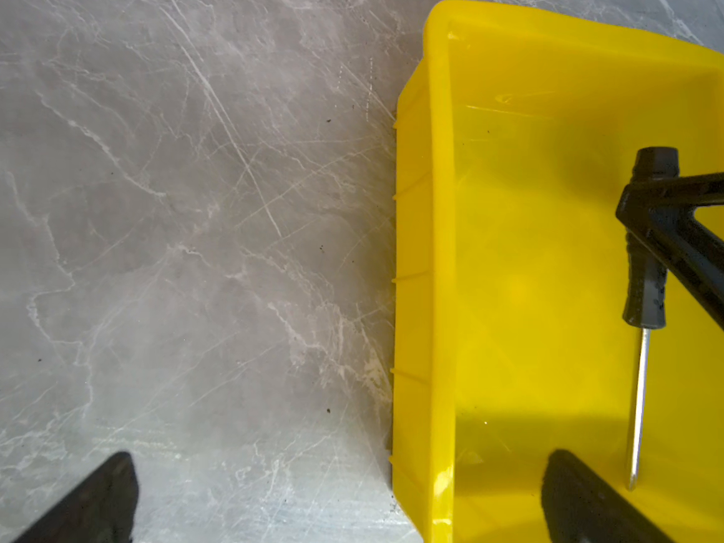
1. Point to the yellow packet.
I'd need a view that shows the yellow packet, and this one doesn't.
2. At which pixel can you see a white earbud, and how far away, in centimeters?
This photo doesn't show any white earbud.
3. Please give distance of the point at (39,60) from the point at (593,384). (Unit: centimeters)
About 36.4 centimetres.
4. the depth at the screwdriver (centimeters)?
About 19.8 centimetres.
